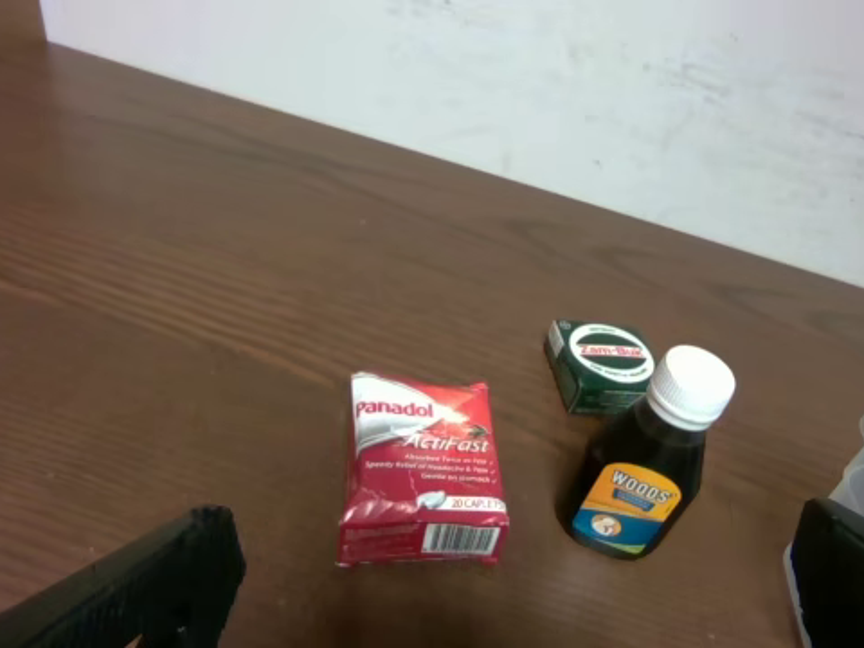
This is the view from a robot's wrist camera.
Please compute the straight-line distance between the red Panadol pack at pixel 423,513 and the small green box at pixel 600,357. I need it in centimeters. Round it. around 16 cm
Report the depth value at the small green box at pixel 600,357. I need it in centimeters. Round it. around 36 cm
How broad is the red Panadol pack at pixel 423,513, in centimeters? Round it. around 7 cm
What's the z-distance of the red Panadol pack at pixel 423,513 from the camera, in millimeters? around 238 mm
